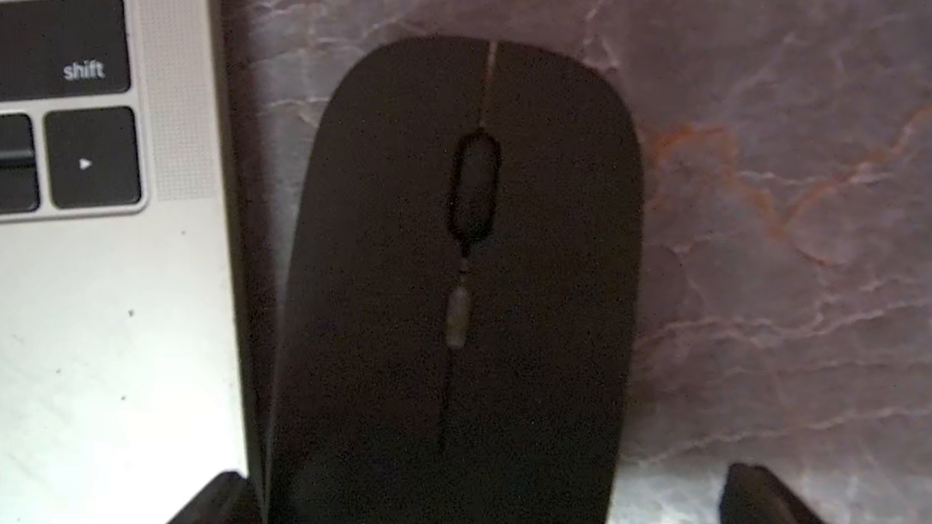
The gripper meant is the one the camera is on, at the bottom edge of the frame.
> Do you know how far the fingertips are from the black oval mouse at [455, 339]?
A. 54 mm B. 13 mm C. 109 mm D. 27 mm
D
